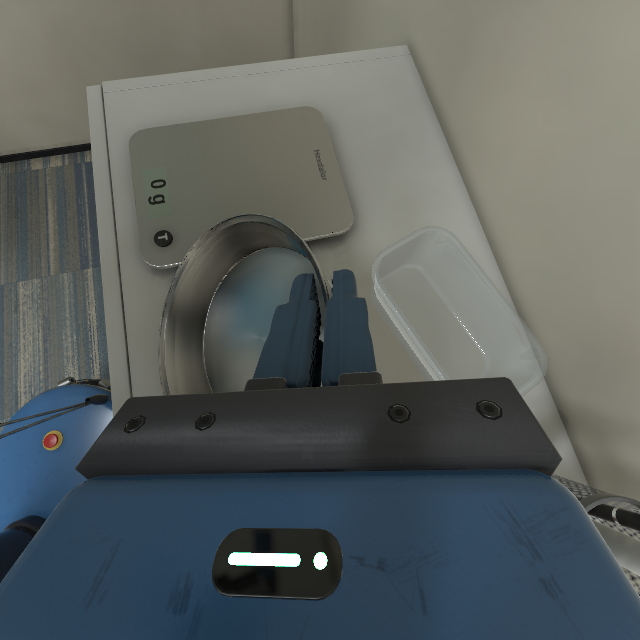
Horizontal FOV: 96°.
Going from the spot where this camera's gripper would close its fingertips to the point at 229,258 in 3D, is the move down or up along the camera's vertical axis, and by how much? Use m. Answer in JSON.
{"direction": "up", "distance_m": 0.032}

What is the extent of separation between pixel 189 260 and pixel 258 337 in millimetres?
75

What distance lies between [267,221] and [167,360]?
0.129 meters

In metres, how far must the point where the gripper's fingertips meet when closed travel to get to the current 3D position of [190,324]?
0.128

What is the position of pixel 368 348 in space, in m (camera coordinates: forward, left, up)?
(0.092, -0.016, -0.009)

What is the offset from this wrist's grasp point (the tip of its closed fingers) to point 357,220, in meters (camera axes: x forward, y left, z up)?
(0.170, -0.039, 0.100)

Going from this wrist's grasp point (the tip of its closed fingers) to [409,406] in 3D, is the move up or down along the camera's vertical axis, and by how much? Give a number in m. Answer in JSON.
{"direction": "down", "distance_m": 0.032}

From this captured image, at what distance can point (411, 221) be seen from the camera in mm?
326

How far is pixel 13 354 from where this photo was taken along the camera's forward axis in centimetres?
102.2

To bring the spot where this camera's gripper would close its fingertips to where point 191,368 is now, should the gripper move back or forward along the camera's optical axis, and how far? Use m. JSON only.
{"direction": "forward", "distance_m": 0.066}

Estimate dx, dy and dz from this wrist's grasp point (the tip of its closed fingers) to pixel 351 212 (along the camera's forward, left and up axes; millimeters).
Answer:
(151, -30, 102)

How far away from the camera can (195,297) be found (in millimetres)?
221

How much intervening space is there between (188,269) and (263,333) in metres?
0.075

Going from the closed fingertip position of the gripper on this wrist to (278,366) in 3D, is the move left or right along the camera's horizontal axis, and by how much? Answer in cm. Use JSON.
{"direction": "left", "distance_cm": 1.7}

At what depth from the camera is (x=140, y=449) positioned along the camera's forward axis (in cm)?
6.1

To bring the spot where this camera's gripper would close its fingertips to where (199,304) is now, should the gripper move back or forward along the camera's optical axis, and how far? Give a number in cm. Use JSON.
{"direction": "forward", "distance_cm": 7.2}

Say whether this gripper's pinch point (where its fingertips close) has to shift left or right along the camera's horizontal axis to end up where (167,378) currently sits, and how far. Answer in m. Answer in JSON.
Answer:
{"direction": "left", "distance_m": 0.114}

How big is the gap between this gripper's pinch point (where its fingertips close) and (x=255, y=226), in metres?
0.067

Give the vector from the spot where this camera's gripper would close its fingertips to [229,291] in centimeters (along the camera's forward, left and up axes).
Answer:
(6.5, 7.3, 0.8)

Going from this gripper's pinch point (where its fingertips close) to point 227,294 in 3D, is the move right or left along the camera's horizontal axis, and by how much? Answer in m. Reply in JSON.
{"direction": "left", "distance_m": 0.075}
